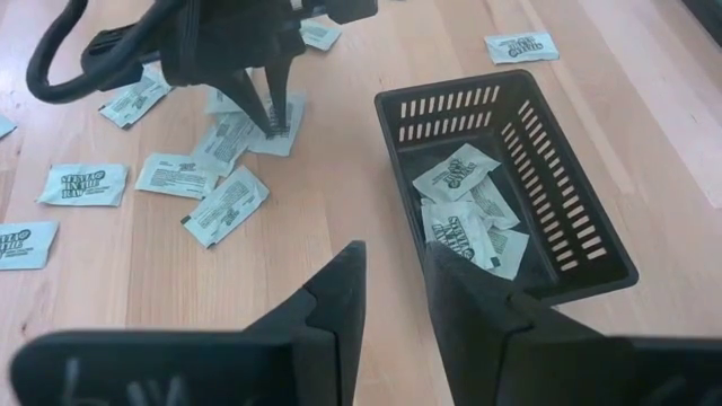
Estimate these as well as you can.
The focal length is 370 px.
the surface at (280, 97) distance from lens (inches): 11
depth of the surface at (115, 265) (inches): 10
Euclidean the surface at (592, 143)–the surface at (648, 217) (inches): 3
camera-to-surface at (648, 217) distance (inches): 11
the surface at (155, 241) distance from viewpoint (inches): 10
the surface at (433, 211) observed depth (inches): 10
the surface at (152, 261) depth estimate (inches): 10
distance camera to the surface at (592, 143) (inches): 12
